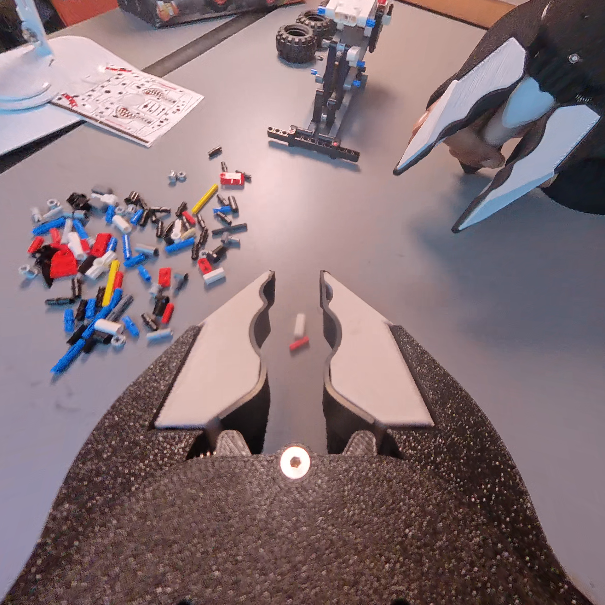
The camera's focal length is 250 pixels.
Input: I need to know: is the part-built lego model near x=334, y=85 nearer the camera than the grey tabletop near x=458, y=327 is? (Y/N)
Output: N
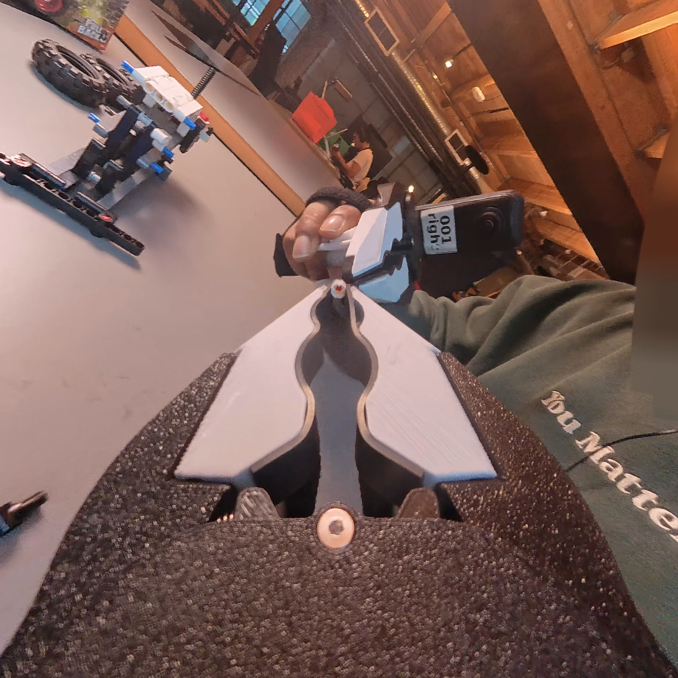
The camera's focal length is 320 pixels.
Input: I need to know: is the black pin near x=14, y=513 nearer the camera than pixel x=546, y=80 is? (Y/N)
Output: Y
